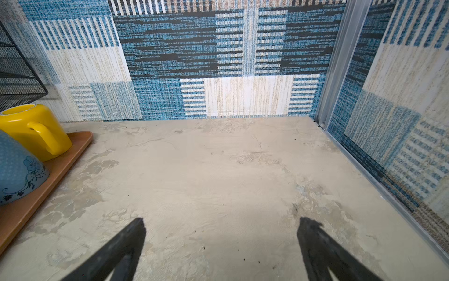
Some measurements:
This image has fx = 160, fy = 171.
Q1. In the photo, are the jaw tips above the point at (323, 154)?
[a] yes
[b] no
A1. [b] no

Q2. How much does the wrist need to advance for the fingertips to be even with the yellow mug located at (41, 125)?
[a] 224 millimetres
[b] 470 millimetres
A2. [a] 224 millimetres

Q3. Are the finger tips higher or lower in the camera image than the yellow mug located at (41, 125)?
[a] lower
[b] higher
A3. [a] lower

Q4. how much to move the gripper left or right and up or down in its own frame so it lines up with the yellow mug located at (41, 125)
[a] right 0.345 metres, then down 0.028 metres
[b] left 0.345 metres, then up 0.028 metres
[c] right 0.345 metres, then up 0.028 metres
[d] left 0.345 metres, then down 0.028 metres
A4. [d] left 0.345 metres, then down 0.028 metres

